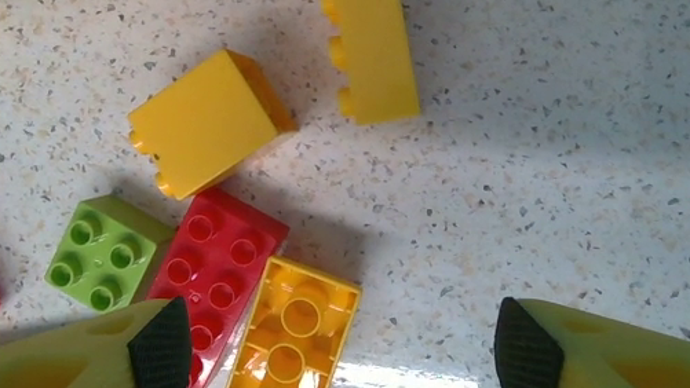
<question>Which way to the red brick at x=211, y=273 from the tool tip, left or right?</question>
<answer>left</answer>
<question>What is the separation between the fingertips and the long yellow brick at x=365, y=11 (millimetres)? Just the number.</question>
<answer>94</answer>
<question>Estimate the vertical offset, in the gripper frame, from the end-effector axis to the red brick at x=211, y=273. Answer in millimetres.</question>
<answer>49 down</answer>
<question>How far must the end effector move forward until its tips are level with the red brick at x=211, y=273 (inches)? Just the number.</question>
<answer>2.7</answer>
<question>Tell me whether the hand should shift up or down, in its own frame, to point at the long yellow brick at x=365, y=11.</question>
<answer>up</answer>
